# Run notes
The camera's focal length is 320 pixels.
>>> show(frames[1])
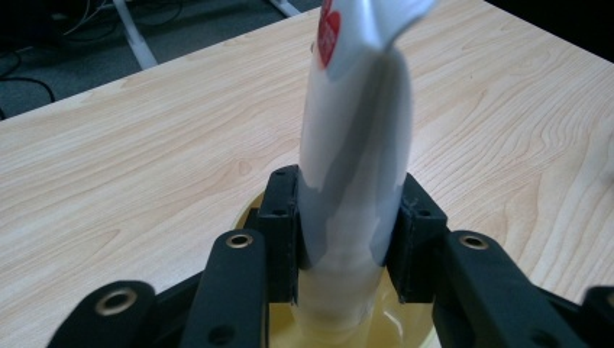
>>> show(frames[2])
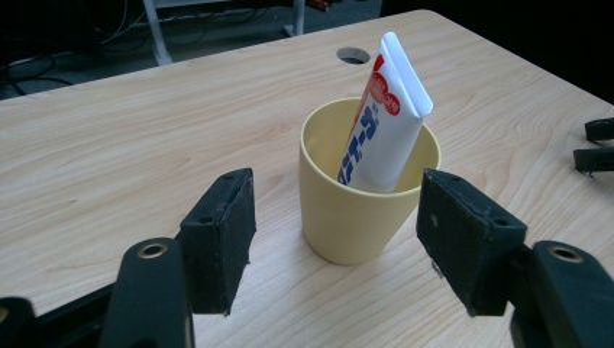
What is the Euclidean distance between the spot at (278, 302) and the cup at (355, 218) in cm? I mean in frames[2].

Roughly 9.1 centimeters in a straight line.

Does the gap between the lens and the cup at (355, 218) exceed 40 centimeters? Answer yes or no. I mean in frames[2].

no

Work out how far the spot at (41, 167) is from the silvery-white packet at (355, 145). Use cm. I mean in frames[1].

About 30.9 centimeters apart.

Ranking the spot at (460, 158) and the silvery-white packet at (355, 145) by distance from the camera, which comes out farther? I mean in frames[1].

The spot at (460, 158) is the more distant one.

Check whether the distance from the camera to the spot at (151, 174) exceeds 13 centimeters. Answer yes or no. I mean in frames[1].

yes

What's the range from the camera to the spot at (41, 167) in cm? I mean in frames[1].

Its depth is about 26.4 centimeters.

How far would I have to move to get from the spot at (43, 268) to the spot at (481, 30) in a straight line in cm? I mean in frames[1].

They're about 50.5 centimeters apart.

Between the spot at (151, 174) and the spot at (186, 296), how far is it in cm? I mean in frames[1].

roughly 22.4 centimeters

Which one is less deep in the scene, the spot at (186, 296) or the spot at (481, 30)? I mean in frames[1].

It looks like the spot at (186, 296) is nearer.

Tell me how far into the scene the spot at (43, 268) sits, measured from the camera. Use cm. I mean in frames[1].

Roughly 21.5 centimeters.

